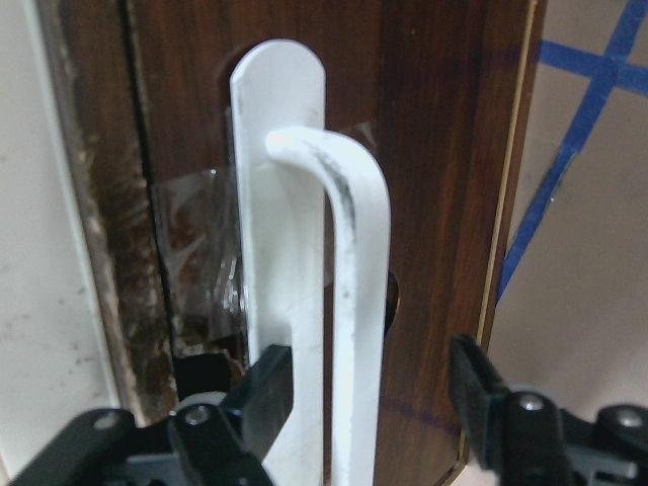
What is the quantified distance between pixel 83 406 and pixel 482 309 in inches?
8.15

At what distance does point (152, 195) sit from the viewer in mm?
105

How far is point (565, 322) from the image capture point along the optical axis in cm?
24.9

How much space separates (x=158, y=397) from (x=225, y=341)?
0.073 feet

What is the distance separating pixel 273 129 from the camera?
119mm

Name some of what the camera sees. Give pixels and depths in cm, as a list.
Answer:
- white bar handle [350, 285]: 11.2 cm

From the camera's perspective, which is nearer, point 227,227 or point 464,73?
point 227,227

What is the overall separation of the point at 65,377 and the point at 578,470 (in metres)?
0.115

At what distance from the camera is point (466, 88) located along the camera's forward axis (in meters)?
0.187

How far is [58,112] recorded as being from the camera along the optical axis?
0.297 ft

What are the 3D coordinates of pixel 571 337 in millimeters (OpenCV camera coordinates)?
(126, 51, 249)

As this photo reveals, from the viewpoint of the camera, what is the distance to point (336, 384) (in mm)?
129

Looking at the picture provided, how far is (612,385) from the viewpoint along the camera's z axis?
24.1 centimetres

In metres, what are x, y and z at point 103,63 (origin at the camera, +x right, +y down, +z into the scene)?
(-0.044, -0.034, 0.090)

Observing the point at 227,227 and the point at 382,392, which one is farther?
the point at 382,392

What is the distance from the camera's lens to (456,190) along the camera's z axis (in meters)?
0.206

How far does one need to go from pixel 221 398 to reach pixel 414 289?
114 mm
